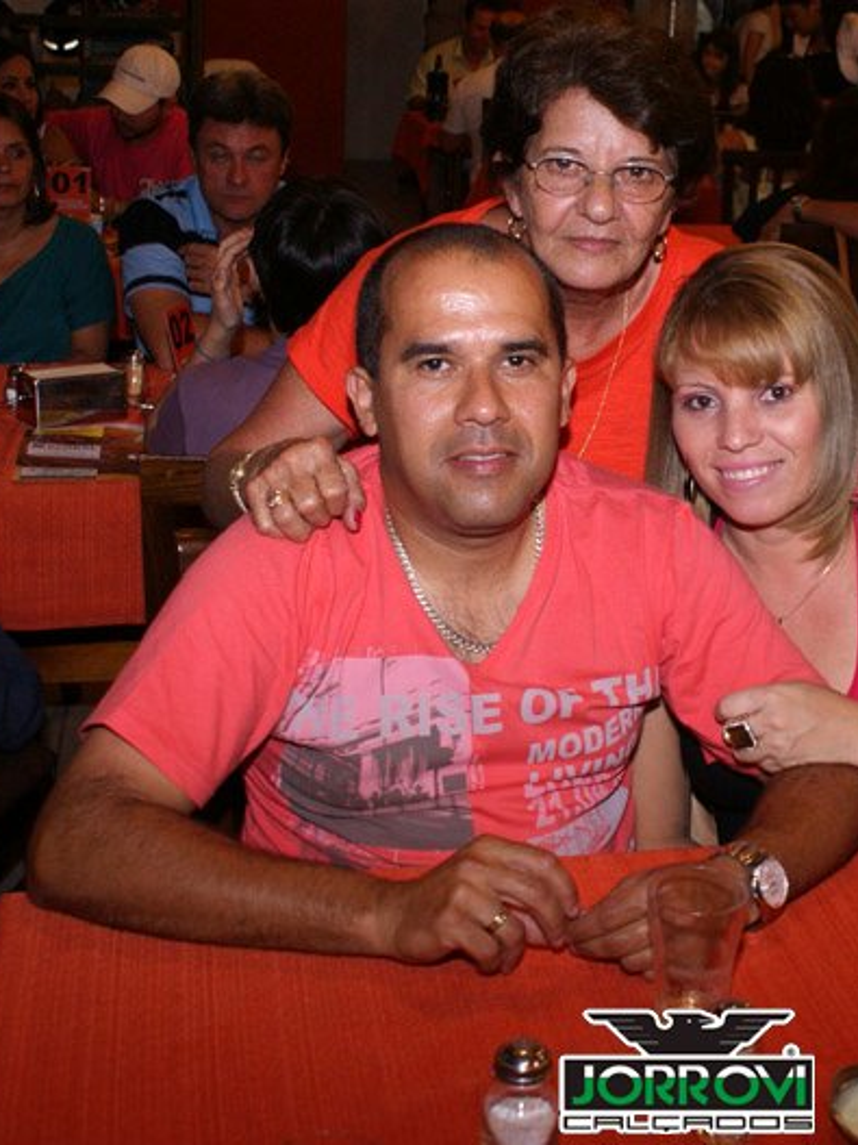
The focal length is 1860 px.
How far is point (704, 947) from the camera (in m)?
1.224
